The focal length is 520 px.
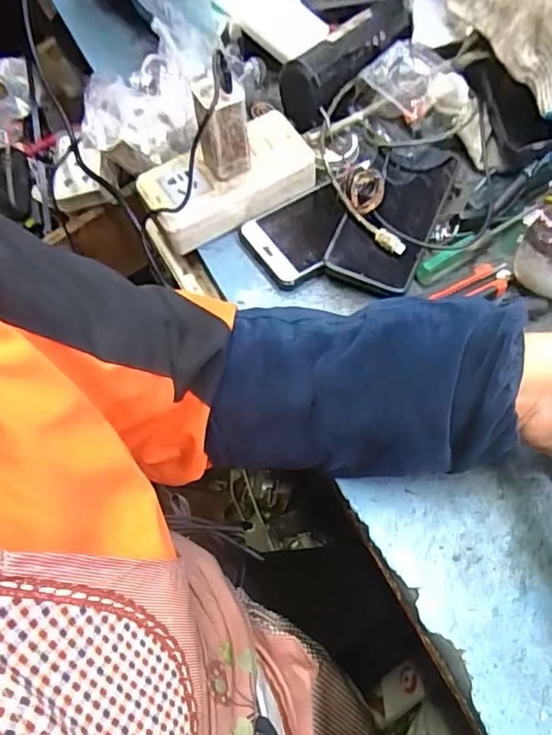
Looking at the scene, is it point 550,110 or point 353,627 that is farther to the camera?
point 353,627

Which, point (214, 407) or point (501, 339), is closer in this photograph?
point (501, 339)

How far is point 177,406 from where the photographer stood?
0.35 metres

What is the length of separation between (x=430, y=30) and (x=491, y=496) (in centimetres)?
46.2

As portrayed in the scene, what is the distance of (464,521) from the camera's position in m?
0.37

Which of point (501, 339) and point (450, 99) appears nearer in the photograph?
point (501, 339)

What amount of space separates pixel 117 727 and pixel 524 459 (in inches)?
13.82

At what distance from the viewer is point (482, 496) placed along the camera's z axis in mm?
380

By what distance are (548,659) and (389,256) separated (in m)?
0.36

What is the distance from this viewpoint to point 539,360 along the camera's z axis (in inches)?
13.17

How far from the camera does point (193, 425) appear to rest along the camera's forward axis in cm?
36.0

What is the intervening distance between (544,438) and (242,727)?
0.958 feet

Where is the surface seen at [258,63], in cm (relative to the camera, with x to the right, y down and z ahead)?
(-0.9, -27.3, 65.2)

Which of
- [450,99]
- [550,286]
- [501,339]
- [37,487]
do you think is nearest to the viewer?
[37,487]

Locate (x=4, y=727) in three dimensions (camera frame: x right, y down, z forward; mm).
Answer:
(-84, 110, 140)

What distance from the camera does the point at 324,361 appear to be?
355mm

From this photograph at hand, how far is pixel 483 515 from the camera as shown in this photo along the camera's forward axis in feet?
1.22

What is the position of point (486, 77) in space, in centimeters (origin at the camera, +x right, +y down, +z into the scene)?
(20.4, -24.6, 58.7)

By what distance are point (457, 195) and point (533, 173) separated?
6.9cm

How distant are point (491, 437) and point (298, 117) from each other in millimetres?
386

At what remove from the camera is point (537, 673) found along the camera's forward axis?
0.30 m

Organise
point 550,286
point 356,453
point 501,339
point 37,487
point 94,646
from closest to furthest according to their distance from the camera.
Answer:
point 94,646 → point 37,487 → point 501,339 → point 356,453 → point 550,286

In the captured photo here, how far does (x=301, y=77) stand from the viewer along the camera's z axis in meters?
0.57
